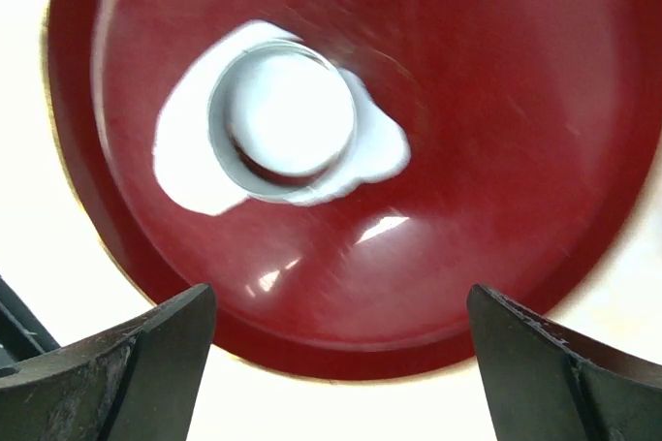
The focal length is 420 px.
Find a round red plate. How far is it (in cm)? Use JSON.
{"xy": [520, 86], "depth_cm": 21.3}
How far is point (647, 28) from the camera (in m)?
0.195
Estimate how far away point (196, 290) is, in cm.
13.3
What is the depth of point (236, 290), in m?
0.255
